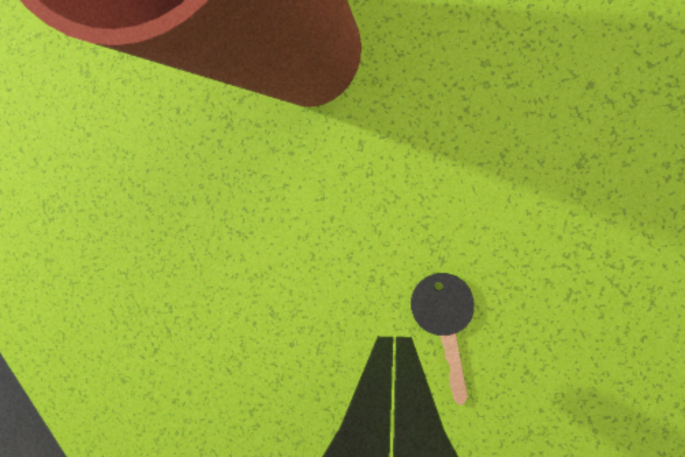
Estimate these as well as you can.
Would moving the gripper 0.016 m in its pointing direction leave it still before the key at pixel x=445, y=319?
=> yes
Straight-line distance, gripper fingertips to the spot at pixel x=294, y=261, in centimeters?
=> 6.8
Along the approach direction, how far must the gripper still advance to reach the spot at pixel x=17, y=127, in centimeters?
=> 9.0
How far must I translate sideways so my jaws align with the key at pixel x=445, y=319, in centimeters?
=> 2.1 to the right
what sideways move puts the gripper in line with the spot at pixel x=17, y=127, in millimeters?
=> 195 to the left
